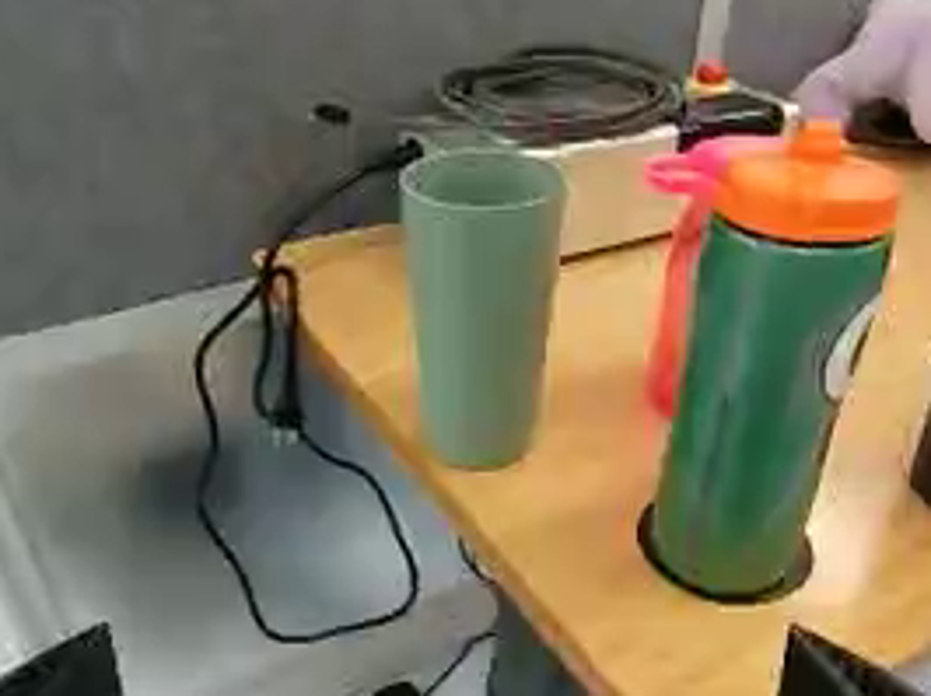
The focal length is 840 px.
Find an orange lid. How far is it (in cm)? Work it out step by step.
Pixel: (806, 194)
Endpoints: (724, 175), (898, 186)
Apparent span = √((898 - 724)² + (186 - 175)²) = 174 px
Real span ≈ 6.3 cm
Depth = focal length × real span / apparent span = 840 × 6.3 / 174 = 30.4 cm
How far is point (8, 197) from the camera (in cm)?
66.7
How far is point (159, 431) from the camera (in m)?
0.810
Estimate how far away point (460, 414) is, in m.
0.476
